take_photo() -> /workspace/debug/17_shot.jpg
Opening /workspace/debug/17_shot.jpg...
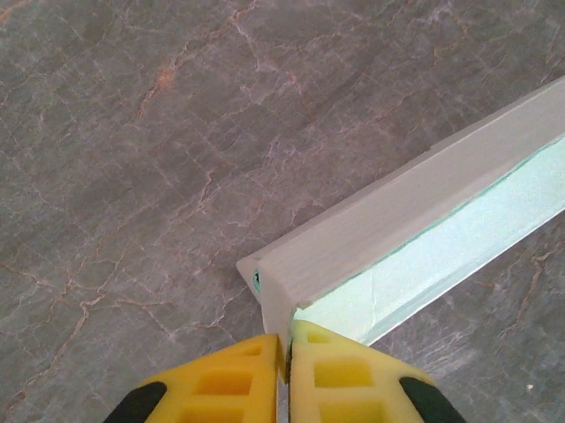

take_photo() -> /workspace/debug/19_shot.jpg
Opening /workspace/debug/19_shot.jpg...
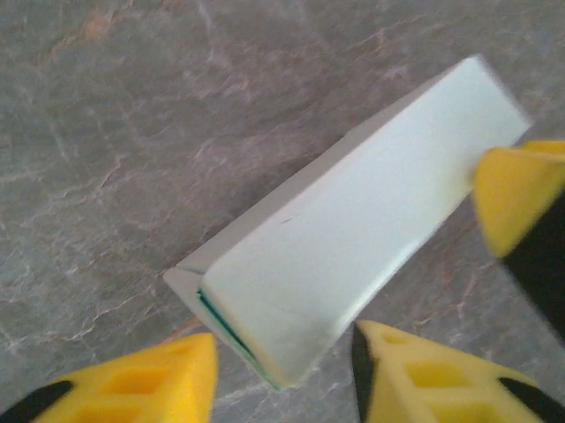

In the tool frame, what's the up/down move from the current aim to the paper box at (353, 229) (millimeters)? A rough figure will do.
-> Up by 19 mm
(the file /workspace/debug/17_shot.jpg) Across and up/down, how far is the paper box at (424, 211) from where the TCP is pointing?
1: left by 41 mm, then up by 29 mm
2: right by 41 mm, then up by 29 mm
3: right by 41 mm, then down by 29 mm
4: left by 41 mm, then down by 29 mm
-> 2
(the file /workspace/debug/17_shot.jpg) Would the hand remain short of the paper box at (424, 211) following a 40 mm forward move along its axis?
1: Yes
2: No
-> 2
